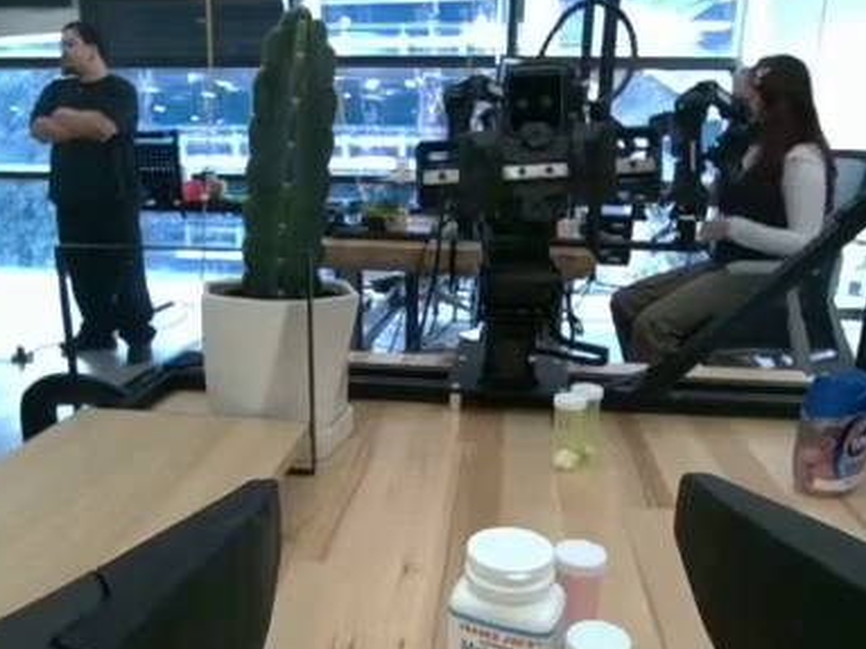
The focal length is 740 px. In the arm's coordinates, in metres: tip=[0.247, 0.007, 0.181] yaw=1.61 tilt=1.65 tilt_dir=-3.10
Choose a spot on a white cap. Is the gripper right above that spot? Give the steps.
White cap: pixel (598, 643)
Going straight down, the gripper lands: below the image
Offset right in the image ≈ 0.068 m
Offset up in the image ≈ 0.158 m
Image right, in the arm's axes = (cos(yaw), sin(yaw)) = (cos(1.61), sin(1.61)) = (-0.039, 0.999)
Image up, in the arm's axes = (-sin(yaw), cos(yaw)) = (-0.999, -0.039)
Move = offset right × image right + offset up × image up = 0.068 × (-0.039, 0.999) + 0.158 × (-0.999, -0.039) = (-0.160, 0.062) m
Goal = tip + move = (0.247, 0.007) + (-0.160, 0.062) = (0.087, 0.069) m
Distance to move = √((-0.160)² + 0.062²) = 0.172 m
Lined up (within 0.02 m)? 0.172 ≥ 0.02, so no
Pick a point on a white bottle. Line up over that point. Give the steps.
White bottle: pixel (507, 598)
Going straight down, the gripper lands: below the image
Offset right in the image ≈ 0.034 m
Offset up in the image ≈ 0.176 m
Image right, in the arm's axes = (cos(yaw), sin(yaw)) = (cos(1.61), sin(1.61)) = (-0.039, 0.999)
Image up, in the arm's axes = (-sin(yaw), cos(yaw)) = (-0.999, -0.039)
Move = offset right × image right + offset up × image up = 0.034 × (-0.039, 0.999) + 0.176 × (-0.999, -0.039) = (-0.177, 0.027) m
Goal = tip + move = (0.247, 0.007) + (-0.177, 0.027) = (0.070, 0.034) m
Distance to move = √((-0.177)² + 0.027²) = 0.179 m
Lined up before moving (within 0.02 m)? 0.179 ≥ 0.02, so no
